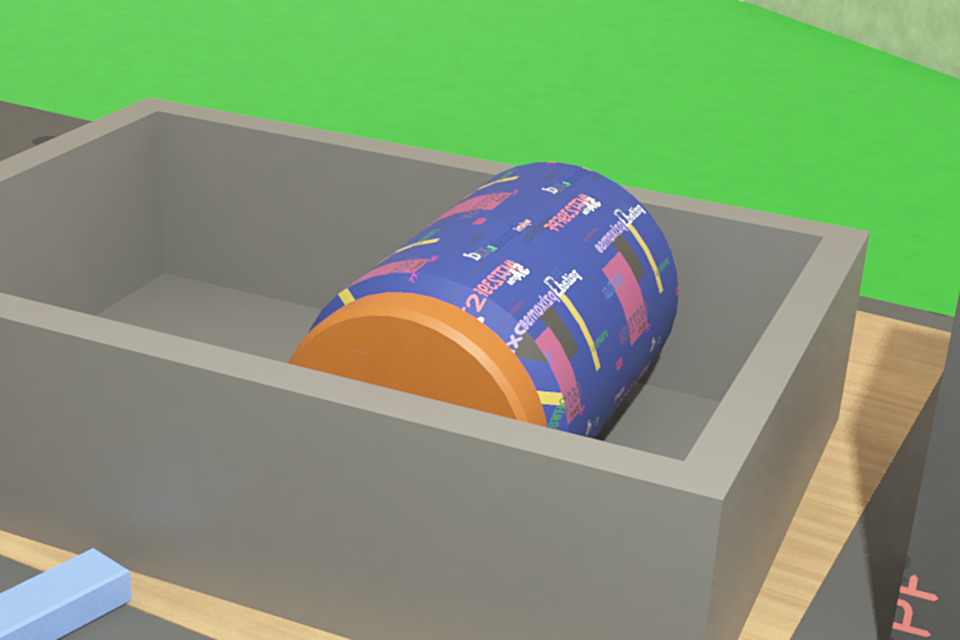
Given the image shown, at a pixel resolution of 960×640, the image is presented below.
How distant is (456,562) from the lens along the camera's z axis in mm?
407

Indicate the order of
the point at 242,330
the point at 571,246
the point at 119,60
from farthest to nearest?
the point at 119,60
the point at 242,330
the point at 571,246

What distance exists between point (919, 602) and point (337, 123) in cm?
334.2

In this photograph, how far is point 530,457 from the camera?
384 mm

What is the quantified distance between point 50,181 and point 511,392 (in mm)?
232

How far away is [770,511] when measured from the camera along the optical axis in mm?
448

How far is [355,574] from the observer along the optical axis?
1.386 feet

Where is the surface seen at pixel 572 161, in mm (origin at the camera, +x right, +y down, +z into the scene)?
(213, -365, 3508)

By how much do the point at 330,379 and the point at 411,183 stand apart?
7.30 inches

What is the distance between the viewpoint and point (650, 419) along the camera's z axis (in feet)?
1.815

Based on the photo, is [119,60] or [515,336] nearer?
[515,336]

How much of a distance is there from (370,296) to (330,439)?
0.052 meters

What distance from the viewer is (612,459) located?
15.05 inches

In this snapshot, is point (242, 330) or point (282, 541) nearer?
point (282, 541)

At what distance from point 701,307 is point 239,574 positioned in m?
0.206

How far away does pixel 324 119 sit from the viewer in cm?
370.2

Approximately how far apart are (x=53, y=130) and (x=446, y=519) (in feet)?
1.646

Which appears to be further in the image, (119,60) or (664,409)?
(119,60)

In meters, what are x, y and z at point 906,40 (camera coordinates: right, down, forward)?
(1.251, -0.820, 4.470)

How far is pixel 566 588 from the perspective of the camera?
0.395 meters

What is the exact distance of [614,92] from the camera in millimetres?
4030

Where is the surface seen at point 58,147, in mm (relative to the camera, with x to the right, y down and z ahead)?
(-159, -65, 574)

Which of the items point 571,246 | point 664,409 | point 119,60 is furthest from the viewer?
point 119,60
